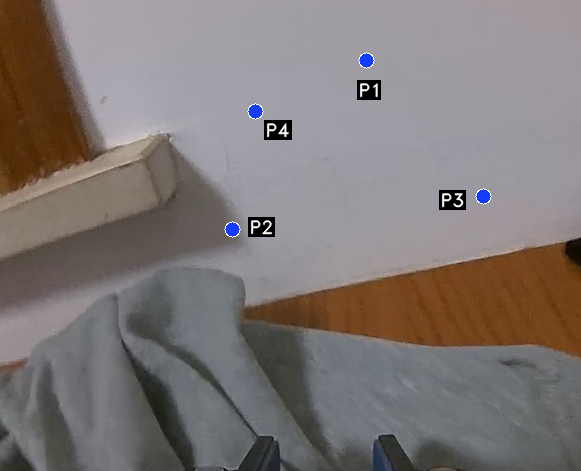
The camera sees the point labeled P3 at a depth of 307 mm.
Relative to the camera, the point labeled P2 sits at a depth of 292 mm.
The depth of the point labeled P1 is 273 mm.
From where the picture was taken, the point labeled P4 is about 273 mm away.
